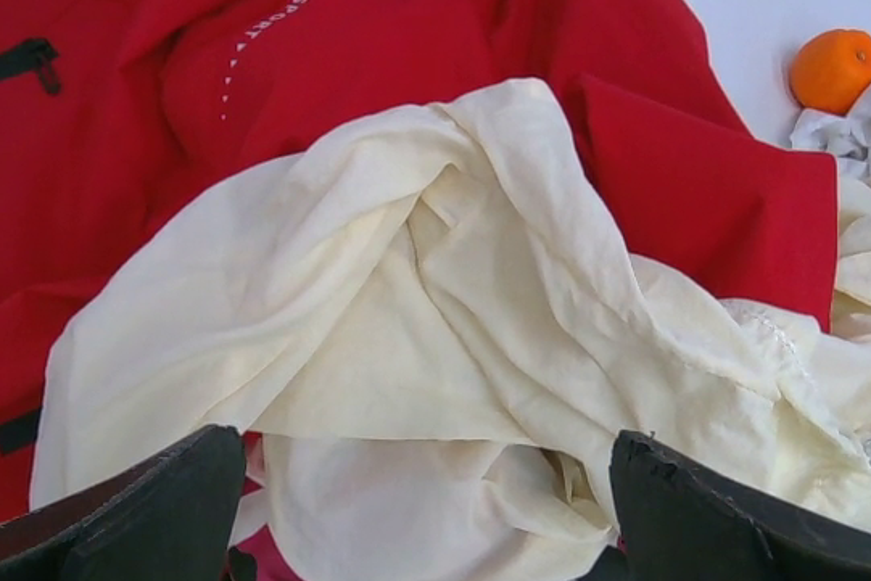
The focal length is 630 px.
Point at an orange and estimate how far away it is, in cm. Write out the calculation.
Pixel: (841, 61)
Edges: (805, 43), (861, 92)
Apparent size = √((861 - 805)² + (92 - 43)²) = 74 px
Real size ≈ 6.9 cm
Distance from the camera = focal length · real size / apparent size = 630 · 6.9 / 74 = 58.7 cm
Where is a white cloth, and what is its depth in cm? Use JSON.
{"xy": [425, 282], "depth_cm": 24.6}
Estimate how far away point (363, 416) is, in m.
0.25
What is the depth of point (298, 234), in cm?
21.9
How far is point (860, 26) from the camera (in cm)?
63.3
